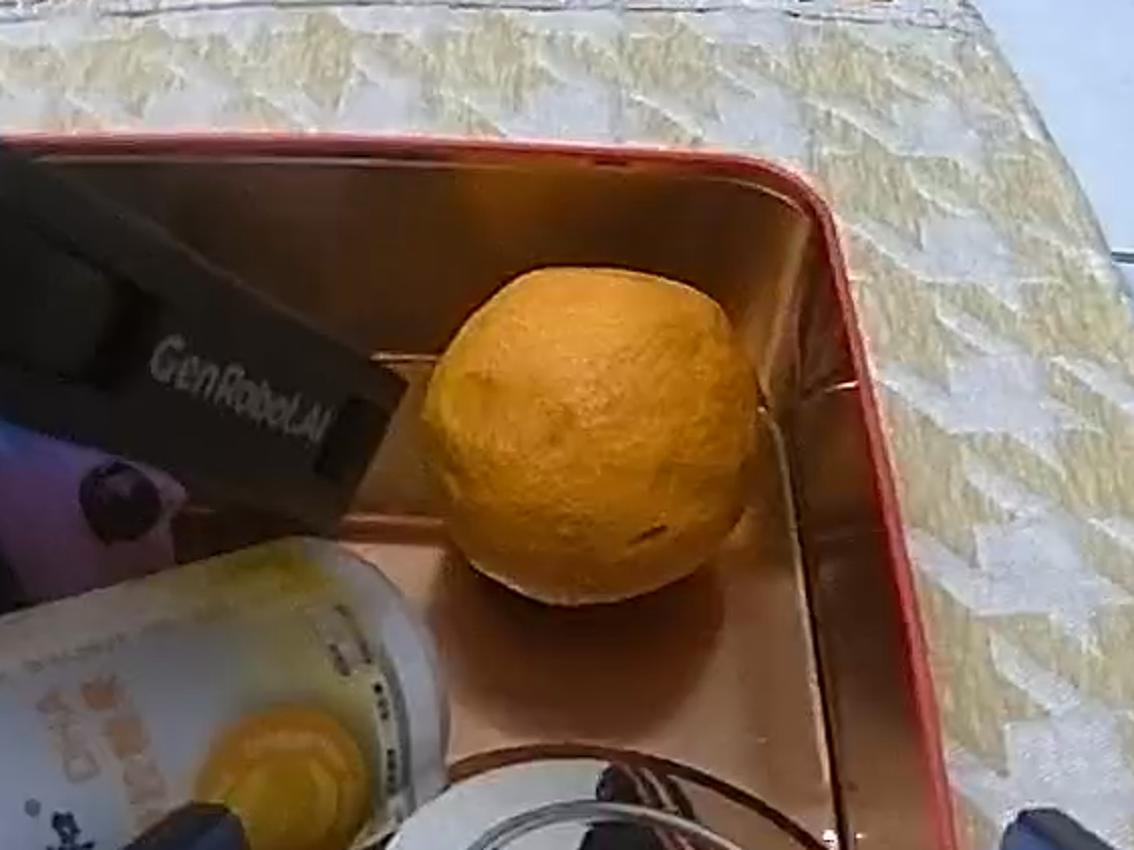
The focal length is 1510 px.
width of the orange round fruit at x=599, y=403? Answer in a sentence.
The real-world width of the orange round fruit at x=599, y=403 is close to 5.0 cm.
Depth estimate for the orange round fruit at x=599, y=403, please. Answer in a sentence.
Looking through the camera, the orange round fruit at x=599, y=403 is about 21.7 cm away.
